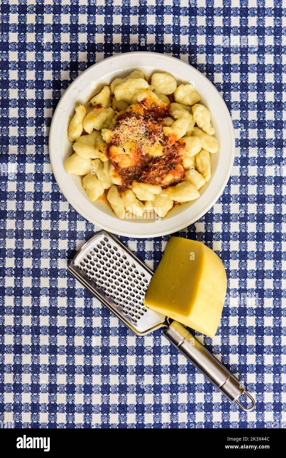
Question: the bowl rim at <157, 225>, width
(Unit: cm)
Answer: Somewhere near 19.6 cm.

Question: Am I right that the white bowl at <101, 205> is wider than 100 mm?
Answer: Yes.

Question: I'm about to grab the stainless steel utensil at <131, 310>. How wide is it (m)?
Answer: roughly 0.064 m

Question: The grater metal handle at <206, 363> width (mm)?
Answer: Somewhere near 22 mm.

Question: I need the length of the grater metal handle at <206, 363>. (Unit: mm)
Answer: It comes to about 128 mm.

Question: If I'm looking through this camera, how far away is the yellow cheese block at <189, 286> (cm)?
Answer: 53.4 cm from the camera.

